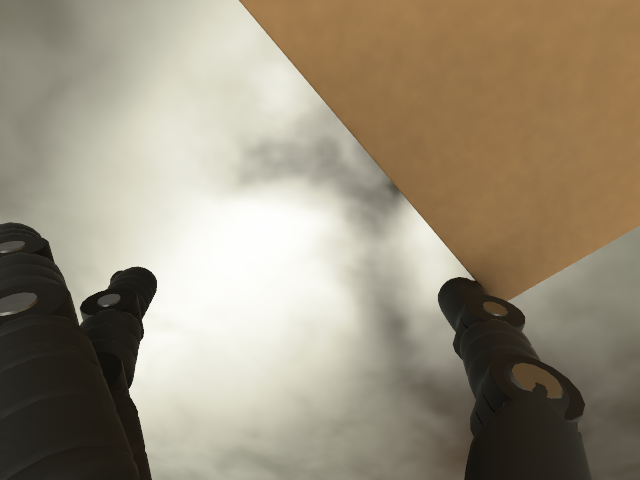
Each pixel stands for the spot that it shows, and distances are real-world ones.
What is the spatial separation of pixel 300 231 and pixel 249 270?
0.048 m

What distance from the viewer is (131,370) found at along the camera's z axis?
0.294 feet

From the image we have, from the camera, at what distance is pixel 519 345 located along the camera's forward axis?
3.77 inches

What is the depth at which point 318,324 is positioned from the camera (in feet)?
0.788

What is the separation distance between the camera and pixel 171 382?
27.9 cm

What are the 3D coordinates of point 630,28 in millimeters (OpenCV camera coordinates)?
(89, -61, 93)

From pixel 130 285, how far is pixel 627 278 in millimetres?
278

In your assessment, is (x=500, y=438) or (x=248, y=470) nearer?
(x=500, y=438)

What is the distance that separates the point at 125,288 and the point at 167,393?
219 millimetres

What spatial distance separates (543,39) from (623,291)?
19.6 centimetres

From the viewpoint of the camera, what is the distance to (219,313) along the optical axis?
0.798ft

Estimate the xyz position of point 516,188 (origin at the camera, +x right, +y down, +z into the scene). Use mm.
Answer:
(69, -18, 114)

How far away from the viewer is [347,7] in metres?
0.096

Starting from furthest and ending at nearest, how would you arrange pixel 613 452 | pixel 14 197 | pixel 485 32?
1. pixel 613 452
2. pixel 14 197
3. pixel 485 32

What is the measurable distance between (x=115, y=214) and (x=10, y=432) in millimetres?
204

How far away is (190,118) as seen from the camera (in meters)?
0.186

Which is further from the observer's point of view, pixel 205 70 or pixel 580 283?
pixel 580 283

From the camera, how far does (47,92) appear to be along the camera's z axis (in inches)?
7.33

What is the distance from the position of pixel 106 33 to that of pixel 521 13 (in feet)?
0.632

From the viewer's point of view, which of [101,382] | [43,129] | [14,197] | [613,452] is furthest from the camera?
[613,452]

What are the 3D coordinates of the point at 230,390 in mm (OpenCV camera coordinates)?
(-76, 129, 277)

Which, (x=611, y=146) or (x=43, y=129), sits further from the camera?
(x=43, y=129)

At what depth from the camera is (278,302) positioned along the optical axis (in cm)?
23.5
